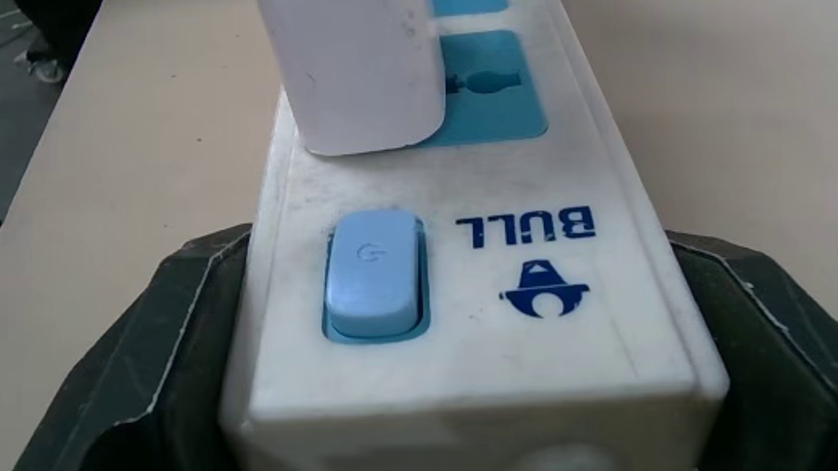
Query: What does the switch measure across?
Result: 0.01 meters
